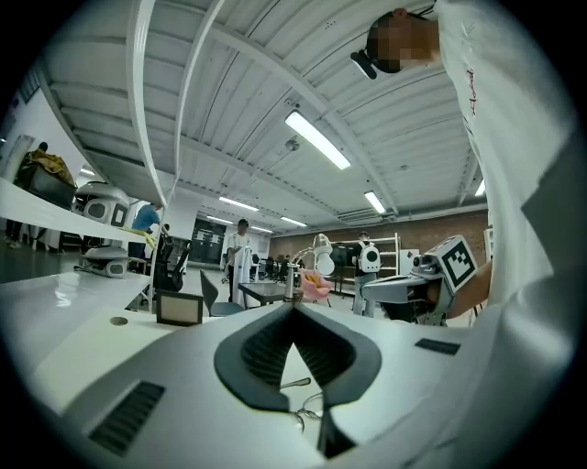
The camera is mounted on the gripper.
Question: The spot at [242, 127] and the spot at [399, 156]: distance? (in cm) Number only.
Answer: 268.6

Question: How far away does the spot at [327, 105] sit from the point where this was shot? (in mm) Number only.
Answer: 1255

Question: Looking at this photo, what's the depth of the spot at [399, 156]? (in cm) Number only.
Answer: 190.4

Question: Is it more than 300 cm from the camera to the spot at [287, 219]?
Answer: yep

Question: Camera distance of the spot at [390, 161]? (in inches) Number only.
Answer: 81.9

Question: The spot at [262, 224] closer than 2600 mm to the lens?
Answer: nope

